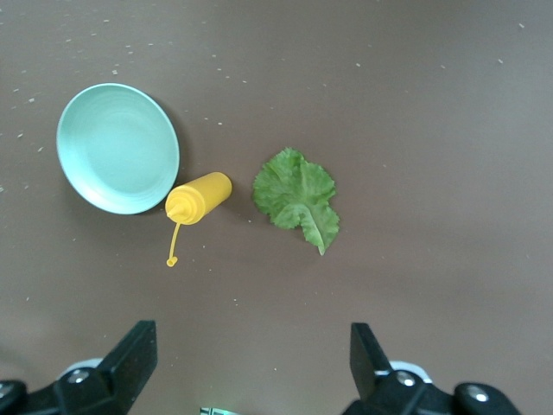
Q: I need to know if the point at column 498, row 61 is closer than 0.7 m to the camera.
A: yes
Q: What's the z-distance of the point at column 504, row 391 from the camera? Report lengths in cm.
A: The depth is 56.1 cm.
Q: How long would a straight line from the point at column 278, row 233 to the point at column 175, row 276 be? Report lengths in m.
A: The distance is about 0.199 m.
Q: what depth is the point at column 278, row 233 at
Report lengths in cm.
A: Around 54.0 cm.
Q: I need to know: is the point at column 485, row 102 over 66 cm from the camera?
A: no
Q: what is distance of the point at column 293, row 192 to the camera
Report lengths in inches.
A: Roughly 20.1 in.
